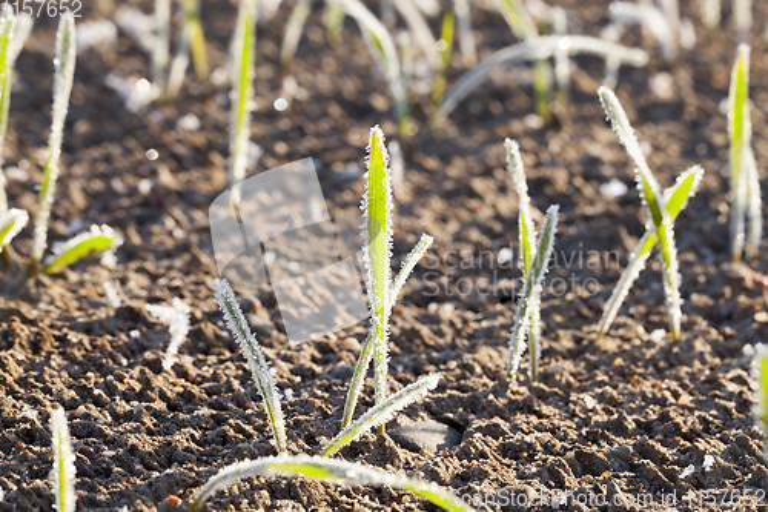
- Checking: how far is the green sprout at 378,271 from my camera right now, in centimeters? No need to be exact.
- approx. 32 centimeters
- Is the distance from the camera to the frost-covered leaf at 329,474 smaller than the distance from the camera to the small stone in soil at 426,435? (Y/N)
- Y
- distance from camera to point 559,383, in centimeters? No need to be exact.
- approx. 37 centimeters
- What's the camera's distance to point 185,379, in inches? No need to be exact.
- approx. 14 inches
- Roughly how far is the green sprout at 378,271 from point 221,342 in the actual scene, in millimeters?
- approx. 88 millimeters
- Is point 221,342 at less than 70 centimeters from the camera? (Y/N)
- Y
